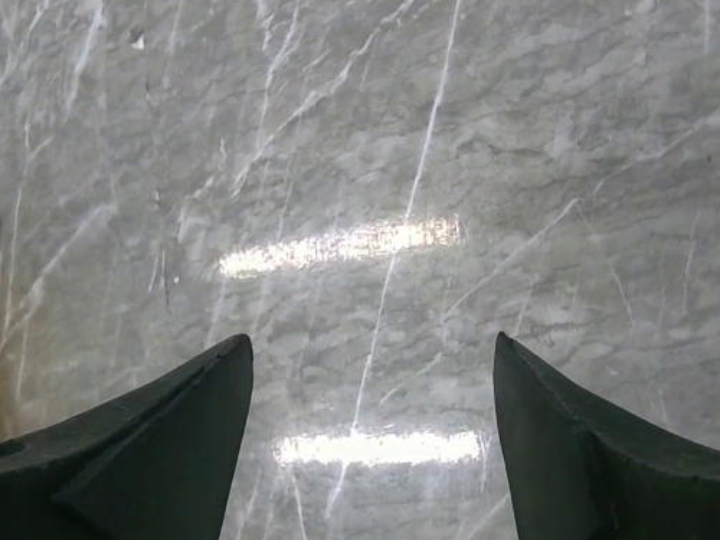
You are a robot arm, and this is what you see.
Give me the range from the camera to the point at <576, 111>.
It's roughly 28.0 centimeters from the lens.
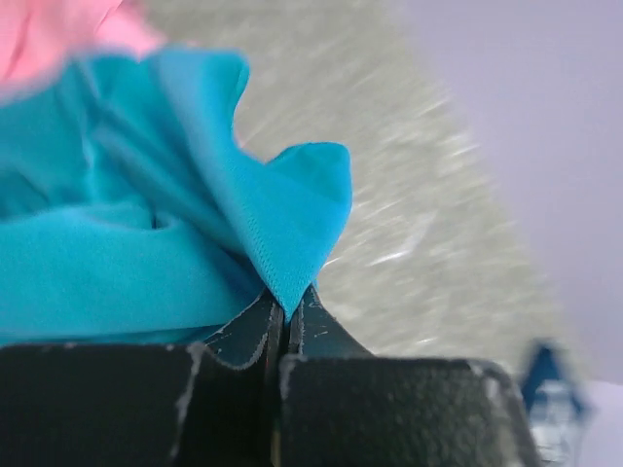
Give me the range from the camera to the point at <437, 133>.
It's roughly 66.9 centimeters from the lens.
